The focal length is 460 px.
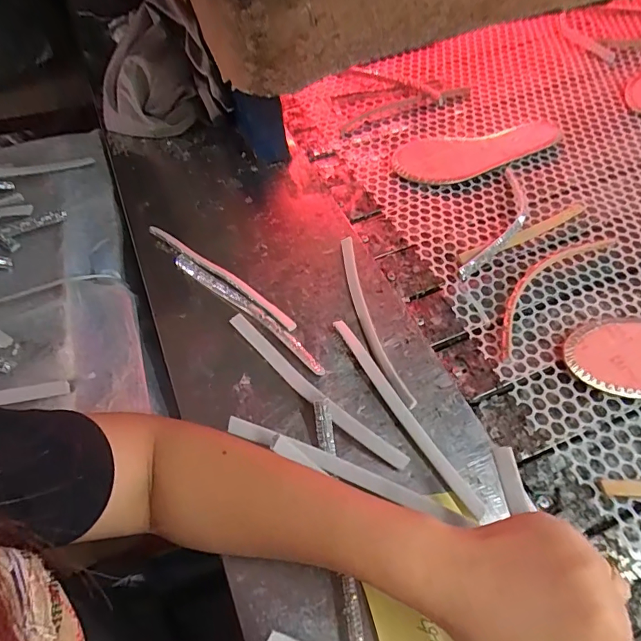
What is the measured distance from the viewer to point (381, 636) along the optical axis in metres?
0.312

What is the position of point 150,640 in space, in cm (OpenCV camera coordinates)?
(-16.0, 30.2, 43.0)

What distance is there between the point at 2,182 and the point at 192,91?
0.261 m

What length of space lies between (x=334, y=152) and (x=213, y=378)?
1.212 ft

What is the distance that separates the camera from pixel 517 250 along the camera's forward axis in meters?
0.515

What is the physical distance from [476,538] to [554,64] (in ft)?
2.403

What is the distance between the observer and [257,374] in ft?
1.388

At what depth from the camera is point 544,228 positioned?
53.0 centimetres

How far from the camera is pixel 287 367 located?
0.424m

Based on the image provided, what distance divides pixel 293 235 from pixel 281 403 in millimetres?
199

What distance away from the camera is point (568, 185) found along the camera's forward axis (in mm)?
570

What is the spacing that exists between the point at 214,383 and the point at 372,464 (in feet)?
0.521

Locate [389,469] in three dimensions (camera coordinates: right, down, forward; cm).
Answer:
(5.6, 12.2, 37.2)

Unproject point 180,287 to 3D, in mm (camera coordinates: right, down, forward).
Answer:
(-151, -36, 492)

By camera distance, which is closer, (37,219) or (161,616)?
(161,616)

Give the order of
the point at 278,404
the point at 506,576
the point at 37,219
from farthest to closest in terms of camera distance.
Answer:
the point at 37,219 > the point at 278,404 > the point at 506,576

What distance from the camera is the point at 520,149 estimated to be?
59.9 cm

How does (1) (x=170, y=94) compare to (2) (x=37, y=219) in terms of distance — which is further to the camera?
(1) (x=170, y=94)

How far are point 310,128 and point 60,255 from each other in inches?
14.79

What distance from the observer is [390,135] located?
635 millimetres

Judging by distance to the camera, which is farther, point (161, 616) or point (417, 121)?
point (417, 121)

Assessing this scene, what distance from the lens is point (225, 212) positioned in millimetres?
534

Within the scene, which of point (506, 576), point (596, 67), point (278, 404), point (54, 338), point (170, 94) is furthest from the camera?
point (596, 67)
